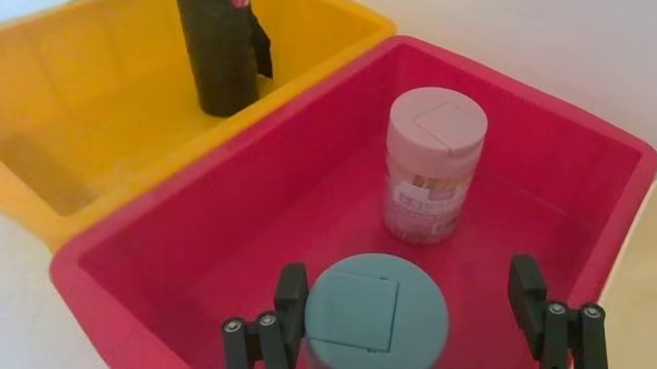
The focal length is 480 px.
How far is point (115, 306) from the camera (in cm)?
16.9
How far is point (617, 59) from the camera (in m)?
0.32
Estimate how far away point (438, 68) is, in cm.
29.8
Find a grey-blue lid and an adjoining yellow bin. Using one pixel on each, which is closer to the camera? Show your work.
Grey-blue lid: pixel (378, 318), depth: about 16.1 cm
Adjoining yellow bin: pixel (101, 117), depth: about 33.4 cm
Depths: 16.1 < 33.4
Answer: grey-blue lid
